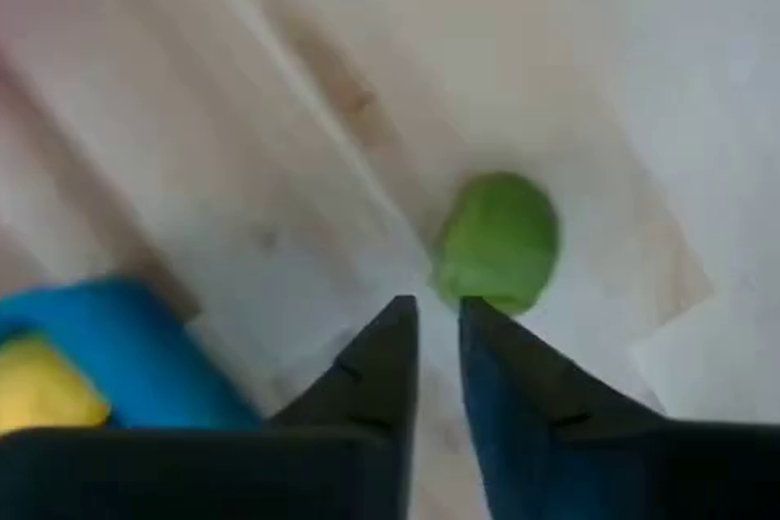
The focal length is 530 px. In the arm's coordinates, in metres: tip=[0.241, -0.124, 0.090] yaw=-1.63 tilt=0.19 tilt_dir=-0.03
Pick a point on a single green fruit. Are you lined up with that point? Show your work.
Single green fruit: pixel (498, 241)
Where the gripper would land: (423, 240)
Gap right in the image ≈ 0.023 m
Gap up in the image ≈ 0.006 m
Image right, in the arm's axes = (cos(yaw), sin(yaw)) = (cos(-1.63), sin(-1.63)) = (-0.059, -0.998)
Image up, in the arm's axes = (-sin(yaw), cos(yaw)) = (0.998, -0.059)
Move = gap right × image right + gap up × image up = 0.023 × (-0.059, -0.998) + 0.006 × (0.998, -0.059) = (0.005, -0.023) m
Target = tip + move = (0.241, -0.124) + (0.005, -0.023) = (0.246, -0.147) m
Distance to move = √(0.005² + (-0.023)²) = 0.024 m
Lined up (within 0.02 m)? 0.024 ≥ 0.02, so no
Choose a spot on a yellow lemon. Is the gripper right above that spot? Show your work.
Yellow lemon: pixel (17, 395)
Where the gripper would land: (423, 240)
Gap right in the image ≈ -0.127 m
Gap up in the image ≈ -0.039 m
Image right, in the arm's axes = (cos(yaw), sin(yaw)) = (cos(-1.63), sin(-1.63)) = (-0.059, -0.998)
Image up, in the arm's axes = (-sin(yaw), cos(yaw)) = (0.998, -0.059)
Move = gap right × image right + gap up × image up = -0.127 × (-0.059, -0.998) + (-0.039) × (0.998, -0.059) = (-0.031, 0.129) m
Target = tip + move = (0.241, -0.124) + (-0.031, 0.129) = (0.210, 0.005) m
Distance to move = √((-0.031)² + 0.129²) = 0.133 m
Lined up (within 0.02 m)? 0.133 ≥ 0.02, so no
